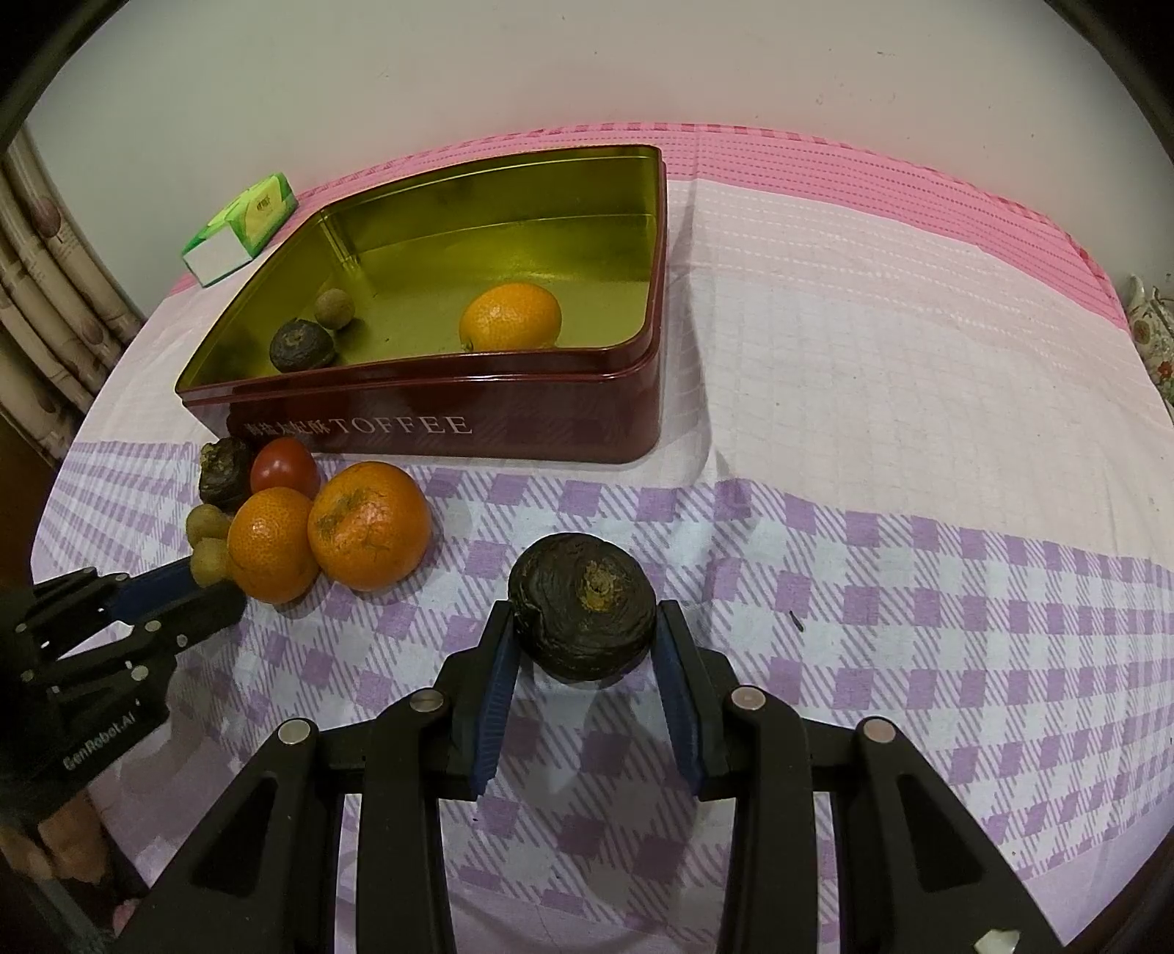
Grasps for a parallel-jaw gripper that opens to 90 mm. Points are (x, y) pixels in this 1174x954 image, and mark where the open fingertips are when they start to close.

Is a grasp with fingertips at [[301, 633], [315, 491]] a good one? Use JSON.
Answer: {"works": true}

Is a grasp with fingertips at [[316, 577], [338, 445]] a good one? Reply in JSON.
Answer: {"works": false, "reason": "finger_hits_object"}

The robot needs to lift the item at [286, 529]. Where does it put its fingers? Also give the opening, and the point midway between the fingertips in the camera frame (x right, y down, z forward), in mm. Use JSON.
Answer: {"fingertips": [[313, 494], [317, 621]], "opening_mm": 54, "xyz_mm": [-100, 20, 145]}

